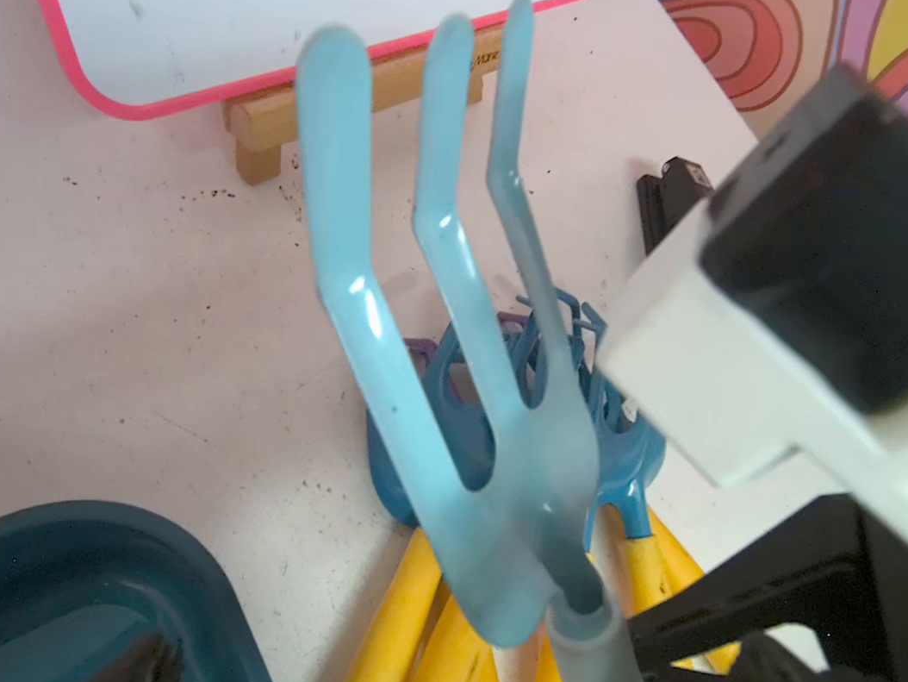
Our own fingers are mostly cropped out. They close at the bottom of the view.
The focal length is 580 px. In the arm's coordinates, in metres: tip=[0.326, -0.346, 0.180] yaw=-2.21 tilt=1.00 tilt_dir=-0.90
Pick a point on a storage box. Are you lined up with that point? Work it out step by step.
Storage box: at (47, 527)
Going straight down, the gripper lands at: (293, 665)
Offset right in the image ≈ -0.084 m
Offset up in the image ≈ 0.035 m
Image right, in the arm's axes = (cos(yaw), sin(yaw)) = (cos(-2.21), sin(-2.21)) = (-0.597, -0.803)
Image up, in the arm's axes = (-sin(yaw), cos(yaw)) = (0.803, -0.597)
Move = offset right * image right + offset up * image up = -0.084 * (-0.597, -0.803) + 0.035 * (0.803, -0.597) = (0.078, 0.047) m
Target = tip + move = (0.326, -0.346) + (0.078, 0.047) = (0.404, -0.299) m
Distance to move = sqrt(0.078^2 + 0.047^2) = 0.091 m
Lined up (within 0.02 m)? 0.091 >= 0.02, so no
